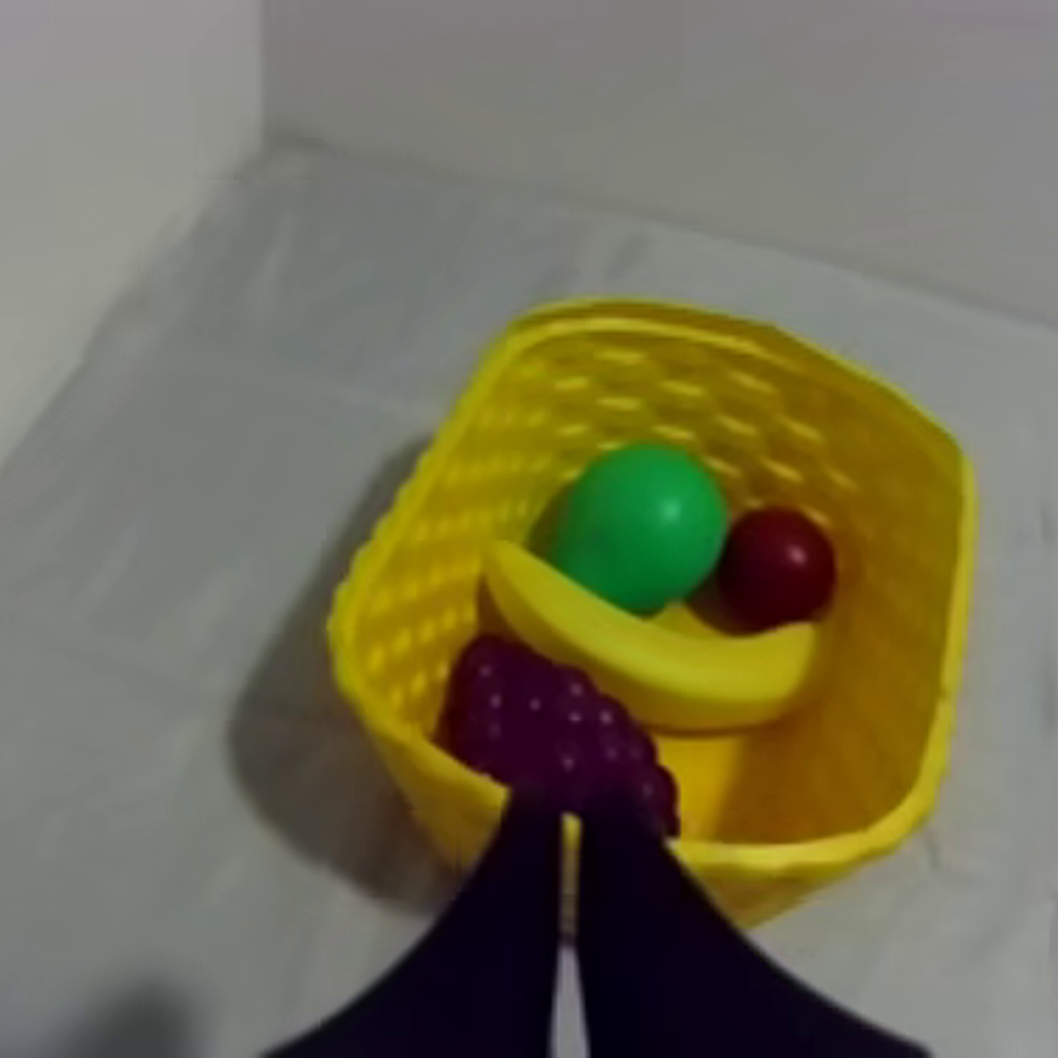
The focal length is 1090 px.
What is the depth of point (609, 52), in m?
0.596
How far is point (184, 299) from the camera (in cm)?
59.4
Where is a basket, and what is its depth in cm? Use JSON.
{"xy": [609, 372], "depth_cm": 44.6}
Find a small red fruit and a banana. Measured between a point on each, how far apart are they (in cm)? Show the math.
Small red fruit: pixel (778, 552), depth ≈ 43.7 cm
Banana: pixel (693, 682), depth ≈ 40.3 cm
Difference across the image ≈ 6.2 cm
Depth difference = 43.7 - 40.3 = 3.4 cm
Total distance = √(difference across the image² + depth difference²) = √(6.2² + 3.4²) = 7.1 cm
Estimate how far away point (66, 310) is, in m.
0.529
